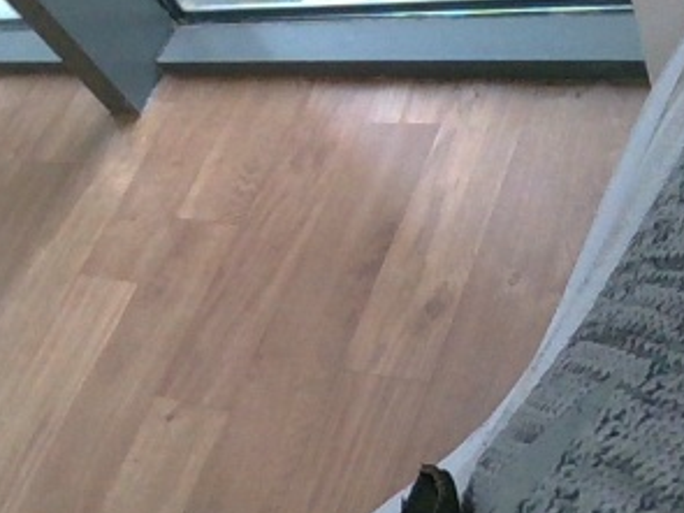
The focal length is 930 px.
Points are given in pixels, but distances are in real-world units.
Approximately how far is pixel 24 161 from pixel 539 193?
82.0 cm

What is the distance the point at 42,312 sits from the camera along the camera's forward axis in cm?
117.0

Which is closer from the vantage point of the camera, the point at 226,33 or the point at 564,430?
the point at 564,430

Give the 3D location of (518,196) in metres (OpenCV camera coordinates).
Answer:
(0.182, -0.061, 0.951)

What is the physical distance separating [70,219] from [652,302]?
123.9 centimetres

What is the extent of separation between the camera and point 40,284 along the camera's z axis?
3.962ft

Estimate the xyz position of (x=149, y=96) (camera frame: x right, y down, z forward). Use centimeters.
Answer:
(-27.7, -23.0, 136.1)

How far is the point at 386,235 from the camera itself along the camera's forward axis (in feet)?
3.27

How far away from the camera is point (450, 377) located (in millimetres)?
855

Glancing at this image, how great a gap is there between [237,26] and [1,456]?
0.66 m

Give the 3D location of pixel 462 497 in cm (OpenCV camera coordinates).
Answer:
(1.2, 2.4, 9.2)

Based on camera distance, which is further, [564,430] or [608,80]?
[608,80]

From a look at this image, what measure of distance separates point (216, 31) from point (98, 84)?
18.3 centimetres

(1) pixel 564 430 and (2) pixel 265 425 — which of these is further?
(2) pixel 265 425

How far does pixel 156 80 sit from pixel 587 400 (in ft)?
4.42

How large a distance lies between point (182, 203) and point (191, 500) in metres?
0.42

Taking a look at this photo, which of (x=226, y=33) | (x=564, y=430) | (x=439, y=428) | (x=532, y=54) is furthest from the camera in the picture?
(x=226, y=33)

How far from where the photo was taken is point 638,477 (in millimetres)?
76

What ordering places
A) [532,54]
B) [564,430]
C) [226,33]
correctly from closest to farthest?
[564,430], [532,54], [226,33]

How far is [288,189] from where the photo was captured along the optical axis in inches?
43.70

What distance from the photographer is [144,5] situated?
1.34m

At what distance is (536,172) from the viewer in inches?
37.64

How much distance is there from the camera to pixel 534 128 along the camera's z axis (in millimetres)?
993
